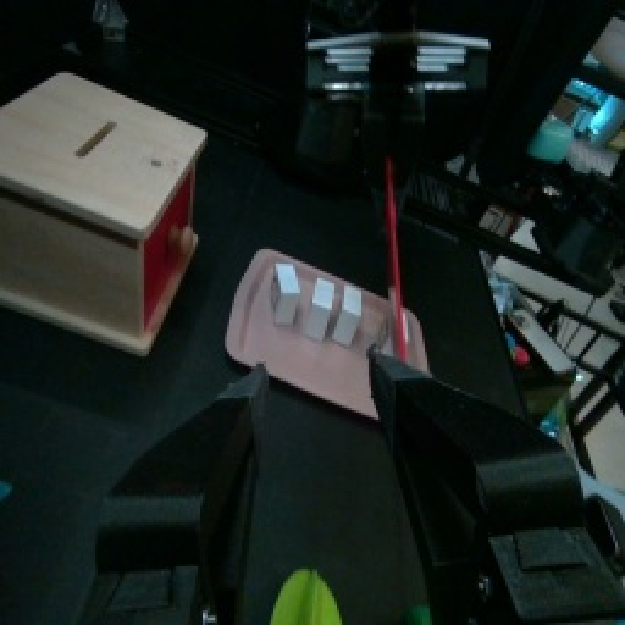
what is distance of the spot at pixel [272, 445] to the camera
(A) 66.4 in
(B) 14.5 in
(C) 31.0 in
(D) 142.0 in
(B)

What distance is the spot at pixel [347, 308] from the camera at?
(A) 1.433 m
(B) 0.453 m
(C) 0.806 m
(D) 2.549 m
(B)

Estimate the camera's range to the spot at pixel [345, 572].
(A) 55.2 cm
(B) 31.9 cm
(B)

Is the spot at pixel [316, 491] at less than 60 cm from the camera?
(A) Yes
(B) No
(A)

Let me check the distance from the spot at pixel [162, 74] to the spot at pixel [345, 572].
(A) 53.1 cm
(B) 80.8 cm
(B)

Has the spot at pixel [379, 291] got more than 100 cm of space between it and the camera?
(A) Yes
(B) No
(B)

